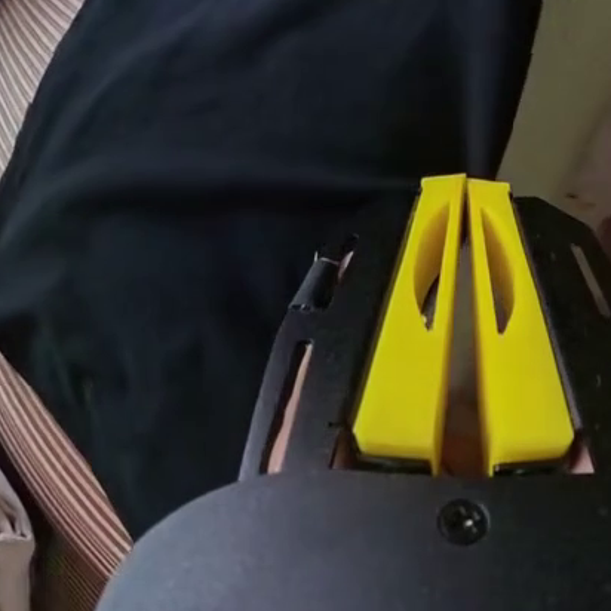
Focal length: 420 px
<question>Say the depth of the point at (x=175, y=364).</question>
<answer>0.264 m.</answer>
<question>Say the depth of the point at (x=235, y=239).</question>
<answer>0.243 m.</answer>
<question>Say the depth of the point at (x=255, y=163).</question>
<answer>0.231 m.</answer>
<question>Say the depth of the point at (x=135, y=163).</question>
<answer>0.268 m.</answer>
<question>Say the depth of the point at (x=456, y=3).</question>
<answer>0.177 m.</answer>
<question>Say the depth of the point at (x=154, y=396).</question>
<answer>0.271 m.</answer>
